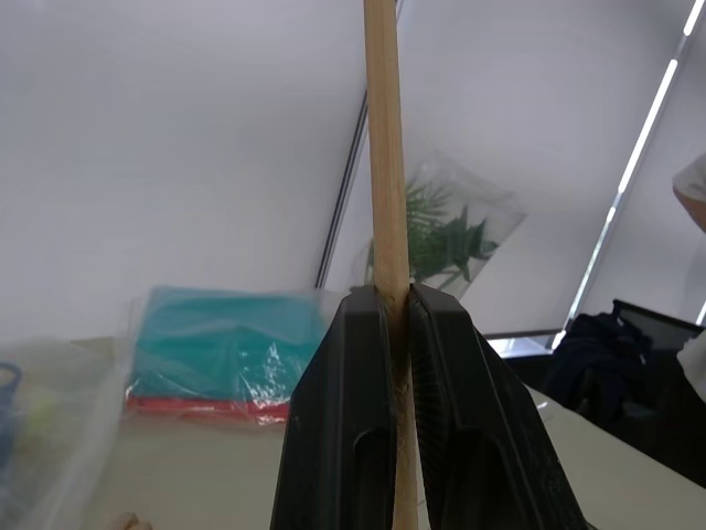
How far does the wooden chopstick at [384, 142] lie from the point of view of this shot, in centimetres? I'd say 9.6 centimetres.
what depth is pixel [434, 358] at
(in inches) Pixel [434, 358] sits about 2.7 inches away.
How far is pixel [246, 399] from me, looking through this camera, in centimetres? It's about 44.6 centimetres away.
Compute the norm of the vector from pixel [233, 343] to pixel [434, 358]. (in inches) Around 16.1 inches.
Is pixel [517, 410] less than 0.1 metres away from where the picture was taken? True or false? true
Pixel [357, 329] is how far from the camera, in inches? About 2.9 inches.
